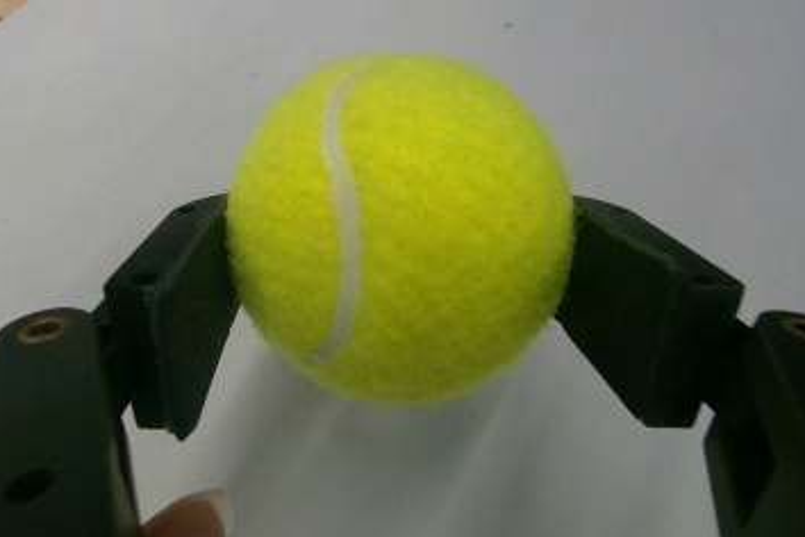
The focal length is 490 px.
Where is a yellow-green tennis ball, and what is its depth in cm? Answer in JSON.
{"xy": [399, 210], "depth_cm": 8.1}
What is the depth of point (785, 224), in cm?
17.7
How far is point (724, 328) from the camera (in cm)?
7.6
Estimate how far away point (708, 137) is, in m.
0.19
